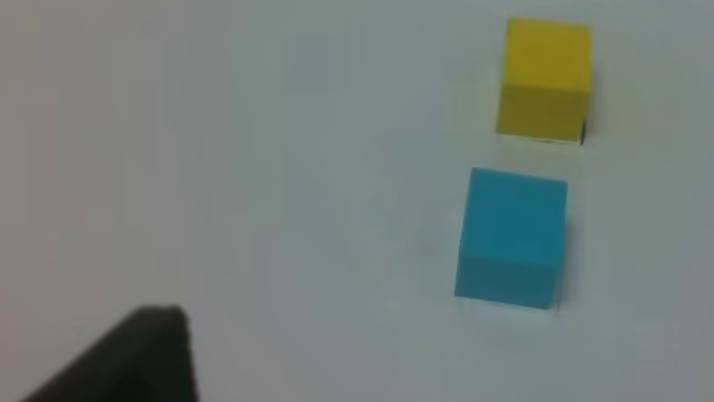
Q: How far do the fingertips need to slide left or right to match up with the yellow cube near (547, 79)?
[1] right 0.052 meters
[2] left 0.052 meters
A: 1
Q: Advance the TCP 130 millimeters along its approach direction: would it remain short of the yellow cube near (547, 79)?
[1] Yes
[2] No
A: 1
